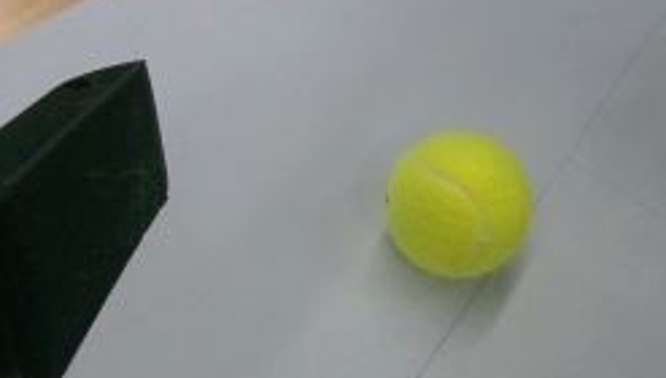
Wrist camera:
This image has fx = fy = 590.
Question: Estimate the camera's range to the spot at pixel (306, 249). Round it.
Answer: 0.29 m.

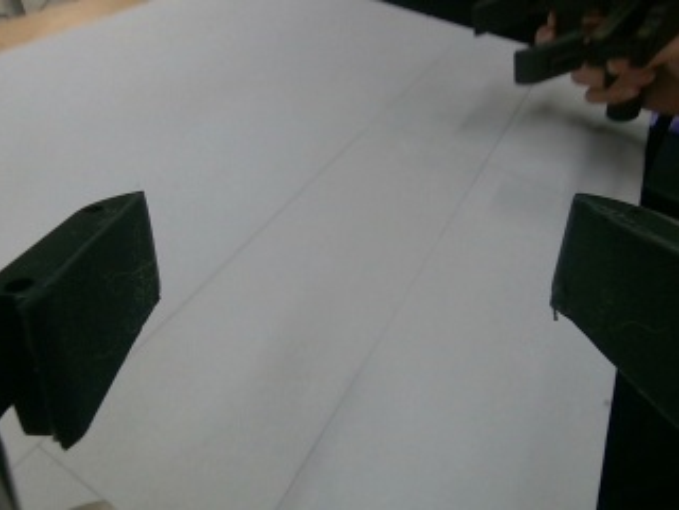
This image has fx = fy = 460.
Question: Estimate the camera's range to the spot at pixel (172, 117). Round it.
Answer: 0.34 m.

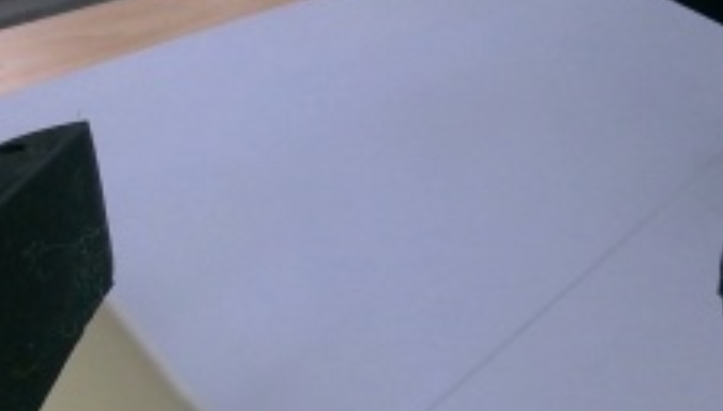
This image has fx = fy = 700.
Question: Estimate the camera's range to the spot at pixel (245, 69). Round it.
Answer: 0.45 m.

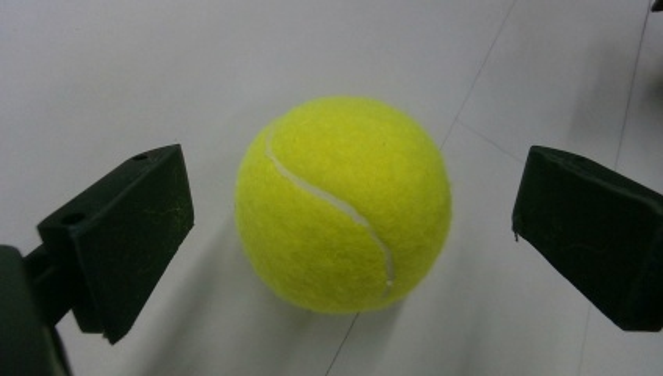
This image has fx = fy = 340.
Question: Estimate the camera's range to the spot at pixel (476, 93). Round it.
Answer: 0.19 m.

